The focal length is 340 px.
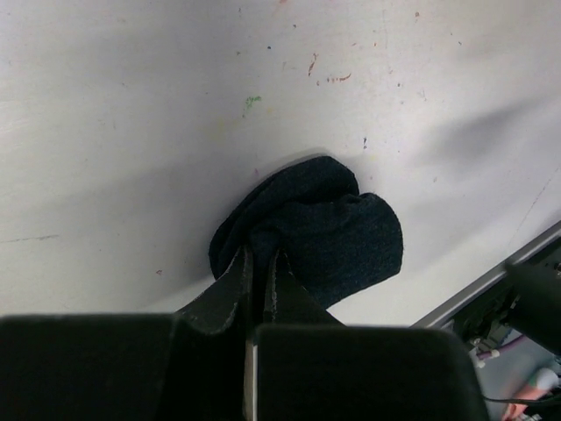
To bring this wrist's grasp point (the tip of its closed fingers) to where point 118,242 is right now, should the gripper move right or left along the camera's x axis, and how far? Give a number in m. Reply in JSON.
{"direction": "left", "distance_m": 0.055}

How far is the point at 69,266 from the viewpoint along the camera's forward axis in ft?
0.404

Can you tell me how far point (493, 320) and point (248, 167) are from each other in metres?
0.344

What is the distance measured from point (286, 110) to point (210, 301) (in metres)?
0.089

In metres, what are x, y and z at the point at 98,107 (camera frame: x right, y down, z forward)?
(-0.057, -0.033, 0.108)

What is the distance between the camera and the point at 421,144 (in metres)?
0.200

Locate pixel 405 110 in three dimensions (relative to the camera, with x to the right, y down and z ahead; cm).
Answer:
(6.7, -5.5, 18.1)

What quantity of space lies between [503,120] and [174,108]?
0.752 ft

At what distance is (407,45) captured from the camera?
164mm

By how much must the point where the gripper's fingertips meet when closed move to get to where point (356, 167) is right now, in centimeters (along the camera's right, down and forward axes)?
(4.6, -4.1, 3.0)

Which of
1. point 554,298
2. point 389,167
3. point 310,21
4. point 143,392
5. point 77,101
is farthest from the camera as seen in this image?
point 554,298

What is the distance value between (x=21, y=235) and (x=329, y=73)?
0.429 ft

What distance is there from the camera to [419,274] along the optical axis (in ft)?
0.865

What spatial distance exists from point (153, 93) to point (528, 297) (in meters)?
0.400

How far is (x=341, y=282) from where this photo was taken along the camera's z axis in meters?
0.151

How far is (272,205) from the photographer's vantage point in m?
0.148

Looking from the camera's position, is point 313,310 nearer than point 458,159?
Yes

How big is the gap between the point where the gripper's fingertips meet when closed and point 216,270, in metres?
0.023

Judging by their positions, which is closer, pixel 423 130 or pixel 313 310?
pixel 313 310

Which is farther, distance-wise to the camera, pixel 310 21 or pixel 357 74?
pixel 357 74

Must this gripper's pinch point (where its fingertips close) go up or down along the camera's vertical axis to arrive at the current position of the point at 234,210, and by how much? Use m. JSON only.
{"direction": "up", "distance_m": 0.019}

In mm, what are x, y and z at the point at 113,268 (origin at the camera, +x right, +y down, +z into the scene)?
(-64, 22, 132)

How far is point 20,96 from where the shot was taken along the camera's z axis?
9.6cm

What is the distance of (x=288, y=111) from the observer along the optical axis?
5.69 inches

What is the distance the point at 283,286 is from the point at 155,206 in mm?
63

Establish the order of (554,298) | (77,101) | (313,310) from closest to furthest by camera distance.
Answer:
(313,310), (77,101), (554,298)

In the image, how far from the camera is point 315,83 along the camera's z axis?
146 millimetres
